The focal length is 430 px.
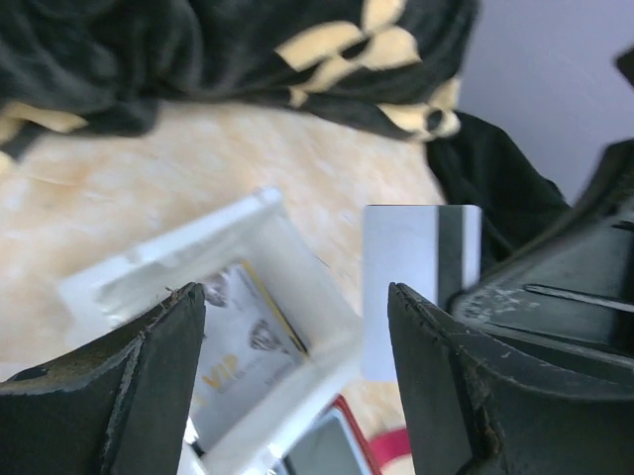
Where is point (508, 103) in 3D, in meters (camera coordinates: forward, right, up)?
(0.647, 0.284, 0.199)

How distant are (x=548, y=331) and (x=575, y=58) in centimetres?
53.0

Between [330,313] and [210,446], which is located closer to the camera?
[210,446]

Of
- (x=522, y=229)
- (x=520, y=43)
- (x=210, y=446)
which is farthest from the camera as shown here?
(x=520, y=43)

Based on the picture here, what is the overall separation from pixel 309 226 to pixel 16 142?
0.230 metres

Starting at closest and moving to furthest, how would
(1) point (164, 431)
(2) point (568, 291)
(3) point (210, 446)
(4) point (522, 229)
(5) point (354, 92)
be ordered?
1. (1) point (164, 431)
2. (2) point (568, 291)
3. (3) point (210, 446)
4. (5) point (354, 92)
5. (4) point (522, 229)

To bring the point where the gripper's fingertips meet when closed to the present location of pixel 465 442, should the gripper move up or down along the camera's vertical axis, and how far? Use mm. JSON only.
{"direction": "down", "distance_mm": 19}

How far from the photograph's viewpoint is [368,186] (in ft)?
1.543

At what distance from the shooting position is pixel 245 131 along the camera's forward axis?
394mm

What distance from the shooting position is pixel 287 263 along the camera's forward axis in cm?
31.6

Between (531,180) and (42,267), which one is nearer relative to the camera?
(42,267)

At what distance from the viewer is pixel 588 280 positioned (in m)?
0.193

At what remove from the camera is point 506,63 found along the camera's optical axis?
0.631m

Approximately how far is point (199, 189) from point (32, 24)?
0.155 meters

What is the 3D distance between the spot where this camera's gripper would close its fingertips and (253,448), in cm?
9.9

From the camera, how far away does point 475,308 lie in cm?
19.9

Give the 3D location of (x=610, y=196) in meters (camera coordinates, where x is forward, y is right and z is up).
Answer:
(0.194, 0.130, 0.018)

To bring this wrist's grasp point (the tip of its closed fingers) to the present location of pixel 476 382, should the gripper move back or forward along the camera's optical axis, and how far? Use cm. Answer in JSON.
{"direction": "back", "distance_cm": 7.2}

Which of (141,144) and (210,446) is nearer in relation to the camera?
(210,446)

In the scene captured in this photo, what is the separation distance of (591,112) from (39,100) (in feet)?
2.104

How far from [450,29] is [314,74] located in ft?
0.501

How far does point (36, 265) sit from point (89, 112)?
0.105 meters

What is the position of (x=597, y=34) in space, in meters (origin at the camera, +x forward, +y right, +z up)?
(0.557, 0.356, 0.259)

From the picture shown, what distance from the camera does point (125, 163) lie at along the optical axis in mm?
304

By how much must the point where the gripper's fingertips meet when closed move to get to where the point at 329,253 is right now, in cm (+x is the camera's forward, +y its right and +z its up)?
(23.9, 1.8, 0.5)

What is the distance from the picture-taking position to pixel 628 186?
0.187 meters

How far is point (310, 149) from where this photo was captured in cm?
43.7
